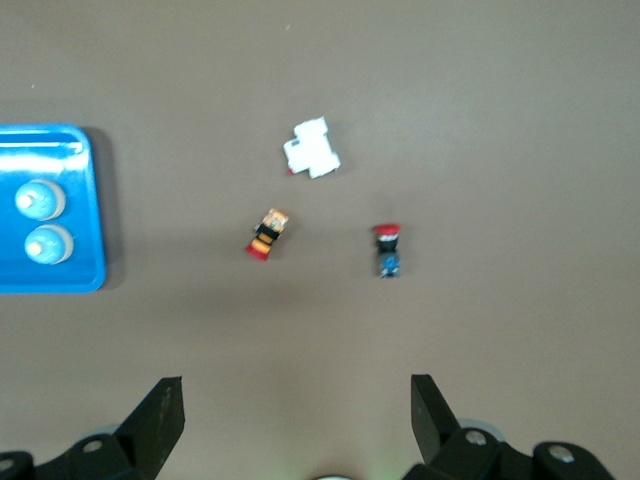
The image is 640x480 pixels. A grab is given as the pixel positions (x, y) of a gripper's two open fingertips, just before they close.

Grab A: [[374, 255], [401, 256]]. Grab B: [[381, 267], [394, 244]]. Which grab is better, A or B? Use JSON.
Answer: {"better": "A", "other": "too_narrow"}

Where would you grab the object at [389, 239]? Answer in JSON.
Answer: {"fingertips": [[371, 249], [402, 249]]}

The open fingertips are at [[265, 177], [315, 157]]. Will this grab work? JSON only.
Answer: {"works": false, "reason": "finger_hits_object"}

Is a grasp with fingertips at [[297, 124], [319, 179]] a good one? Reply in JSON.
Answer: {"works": true}

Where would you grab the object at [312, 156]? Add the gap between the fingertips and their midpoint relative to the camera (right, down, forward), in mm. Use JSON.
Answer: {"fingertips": [[283, 161], [335, 142]], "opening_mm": 83, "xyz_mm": [-20, -135, 583]}

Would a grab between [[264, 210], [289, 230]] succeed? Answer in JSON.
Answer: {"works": true}

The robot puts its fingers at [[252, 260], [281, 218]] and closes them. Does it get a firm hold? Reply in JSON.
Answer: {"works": false, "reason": "finger_hits_object"}

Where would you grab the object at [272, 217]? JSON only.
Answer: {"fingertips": [[252, 223], [284, 241]]}

